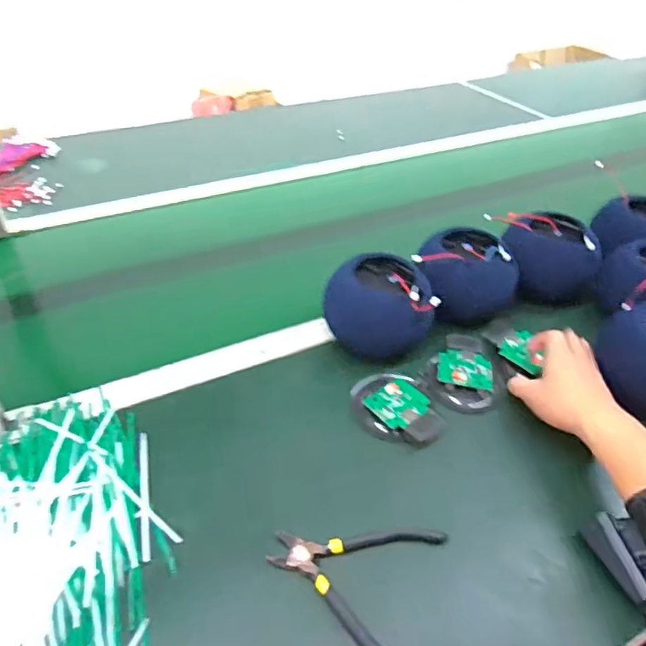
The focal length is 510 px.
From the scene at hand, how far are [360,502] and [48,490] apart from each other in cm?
29.9

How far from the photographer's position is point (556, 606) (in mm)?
484

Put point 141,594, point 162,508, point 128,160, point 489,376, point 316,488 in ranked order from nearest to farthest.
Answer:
point 141,594 < point 162,508 < point 316,488 < point 489,376 < point 128,160

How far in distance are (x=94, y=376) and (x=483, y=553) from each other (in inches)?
32.08

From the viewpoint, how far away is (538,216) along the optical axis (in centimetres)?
70.5

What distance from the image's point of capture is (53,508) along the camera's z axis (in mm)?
471

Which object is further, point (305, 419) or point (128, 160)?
point (128, 160)

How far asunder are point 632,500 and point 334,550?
248 mm

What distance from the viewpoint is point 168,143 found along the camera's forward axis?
1134mm

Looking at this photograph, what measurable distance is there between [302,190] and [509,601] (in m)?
0.832

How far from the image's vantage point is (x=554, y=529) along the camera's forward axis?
0.509m

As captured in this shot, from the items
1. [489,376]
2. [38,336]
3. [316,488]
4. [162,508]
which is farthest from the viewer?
[38,336]

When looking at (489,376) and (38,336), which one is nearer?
(489,376)

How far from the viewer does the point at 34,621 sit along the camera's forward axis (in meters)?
0.409

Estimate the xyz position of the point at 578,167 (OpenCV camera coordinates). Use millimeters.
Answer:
(479, -295, 937)

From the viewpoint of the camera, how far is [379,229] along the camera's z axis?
1.117 meters

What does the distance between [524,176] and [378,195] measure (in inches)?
11.72

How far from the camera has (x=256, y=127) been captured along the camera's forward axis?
1.155 metres

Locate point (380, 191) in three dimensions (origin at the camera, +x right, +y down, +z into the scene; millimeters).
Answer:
(125, -292, 1089)

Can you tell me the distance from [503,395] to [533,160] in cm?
58.7

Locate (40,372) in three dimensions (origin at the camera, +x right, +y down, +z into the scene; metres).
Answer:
(-0.533, 0.089, 0.961)

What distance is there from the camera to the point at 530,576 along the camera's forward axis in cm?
50.0

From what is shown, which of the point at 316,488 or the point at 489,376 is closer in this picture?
the point at 316,488
